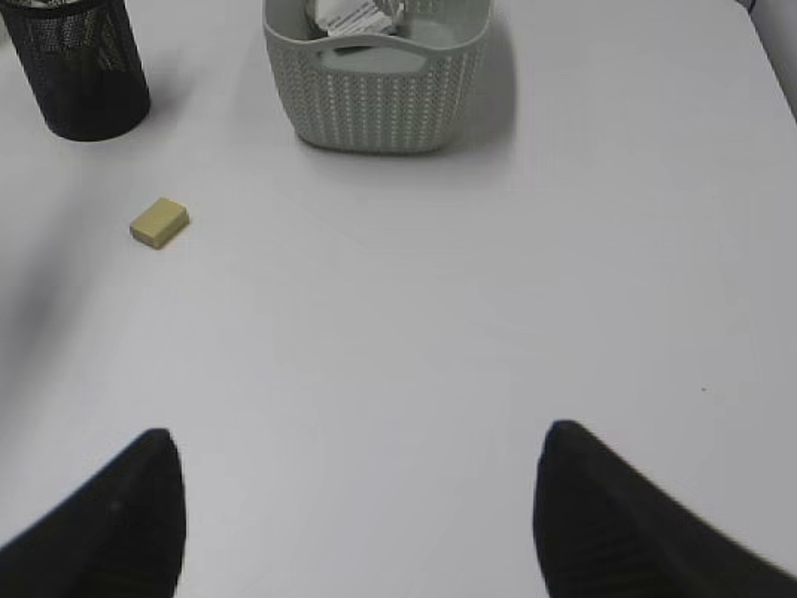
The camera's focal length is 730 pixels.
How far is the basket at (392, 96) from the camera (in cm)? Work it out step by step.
Physical size ≈ 13.1 cm
Opposite edges: (274, 76), (474, 76)
Size in the image = 474 - 274 = 200 px
Distance = focal length * physical size / size in the image = 730 * 13.1 / 200 = 47.8 cm
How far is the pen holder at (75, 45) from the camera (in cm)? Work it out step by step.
Physical size ≈ 7.5 cm
Opposite edges: (29, 77), (135, 42)
Size in the image = sqrt((135 - 29)^2 + (77 - 42)^2) = 112 px
Distance = focal length * physical size / size in the image = 730 * 7.5 / 112 = 48.9 cm
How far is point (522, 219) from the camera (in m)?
0.479
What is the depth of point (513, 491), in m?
0.364
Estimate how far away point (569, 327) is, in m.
0.425
